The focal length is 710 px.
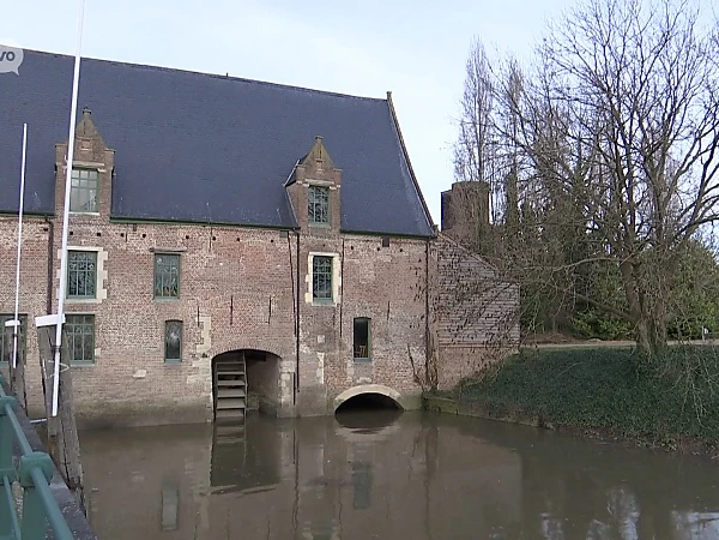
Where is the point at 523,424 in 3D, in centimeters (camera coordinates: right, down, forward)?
(395, 372, 1688)

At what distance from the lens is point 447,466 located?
12.9 m

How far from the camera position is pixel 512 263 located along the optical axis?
45.5ft

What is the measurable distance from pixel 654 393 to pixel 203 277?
10484mm

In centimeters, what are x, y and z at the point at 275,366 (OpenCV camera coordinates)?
(-216, 248, 1831)

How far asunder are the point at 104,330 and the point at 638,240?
1153 cm

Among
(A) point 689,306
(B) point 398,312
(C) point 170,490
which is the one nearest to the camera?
(C) point 170,490

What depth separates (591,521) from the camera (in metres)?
9.15

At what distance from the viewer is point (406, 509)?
10057mm

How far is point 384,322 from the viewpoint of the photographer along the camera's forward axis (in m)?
19.1

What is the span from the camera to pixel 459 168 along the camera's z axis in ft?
89.6

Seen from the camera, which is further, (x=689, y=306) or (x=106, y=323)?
(x=106, y=323)

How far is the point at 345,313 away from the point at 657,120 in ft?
29.6

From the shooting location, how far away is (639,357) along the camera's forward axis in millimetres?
14731

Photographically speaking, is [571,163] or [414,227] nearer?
[571,163]

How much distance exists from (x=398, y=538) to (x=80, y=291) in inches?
407

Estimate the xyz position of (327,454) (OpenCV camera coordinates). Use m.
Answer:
(-0.61, 3.59, 13.85)

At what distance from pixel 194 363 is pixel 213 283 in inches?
76.0

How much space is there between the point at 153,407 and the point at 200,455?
10.8 feet

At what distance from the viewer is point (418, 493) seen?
35.8ft

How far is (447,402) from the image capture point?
1893cm

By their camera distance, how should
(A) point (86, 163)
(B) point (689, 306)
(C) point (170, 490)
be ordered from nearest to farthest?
(C) point (170, 490), (B) point (689, 306), (A) point (86, 163)
